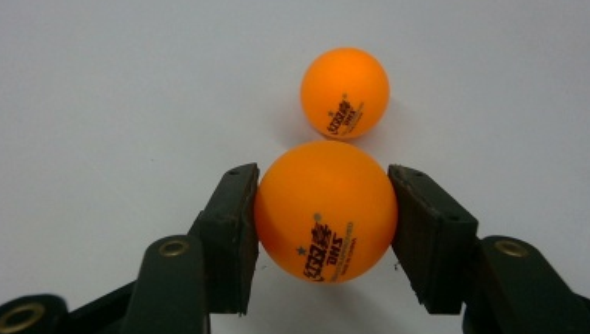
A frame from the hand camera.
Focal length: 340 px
From the camera's point of view, how much farther is pixel column 387, row 257 than the orange ping-pong ball at column 324, row 212?
A: 1.8 cm
B: 3.7 cm
C: 7.6 cm
D: 15.5 cm
C
Need depth of pixel column 36, row 130 from the camera.
A: 11.3 cm
B: 16.8 cm
C: 24.9 cm
B
From this vantage point, how far off is pixel column 555, row 50?
A: 80.8 cm
B: 39.7 cm
C: 19.5 cm
C
closest to cam between pixel column 372, row 99 and pixel column 360, row 23?
A: pixel column 372, row 99
B: pixel column 360, row 23
A
Depth estimate for pixel column 157, row 224, please.
A: 32.3 cm
B: 6.8 cm
C: 70.3 cm
D: 14.8 cm
D
